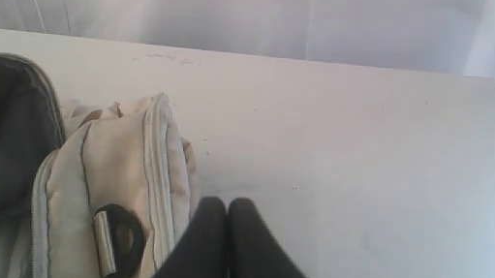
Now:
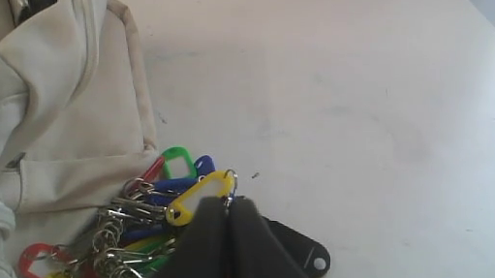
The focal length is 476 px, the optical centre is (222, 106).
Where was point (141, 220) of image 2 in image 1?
out of view
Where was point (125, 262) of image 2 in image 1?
out of view
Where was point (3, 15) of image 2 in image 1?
[90, 265]
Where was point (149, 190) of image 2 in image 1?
out of view
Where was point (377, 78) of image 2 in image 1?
[424, 251]
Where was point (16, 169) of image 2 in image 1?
out of view
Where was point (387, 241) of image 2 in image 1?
out of view
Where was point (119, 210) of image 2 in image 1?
out of view
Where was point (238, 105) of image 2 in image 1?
hidden
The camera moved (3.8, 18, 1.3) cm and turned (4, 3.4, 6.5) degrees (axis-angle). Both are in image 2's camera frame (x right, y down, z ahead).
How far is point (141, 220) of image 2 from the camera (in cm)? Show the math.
Same point in image 1: out of view, so can't triangulate
Estimated depth ≈ 30.6 cm
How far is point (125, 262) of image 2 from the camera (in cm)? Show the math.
Same point in image 1: out of view, so can't triangulate
Estimated depth ≈ 27.7 cm
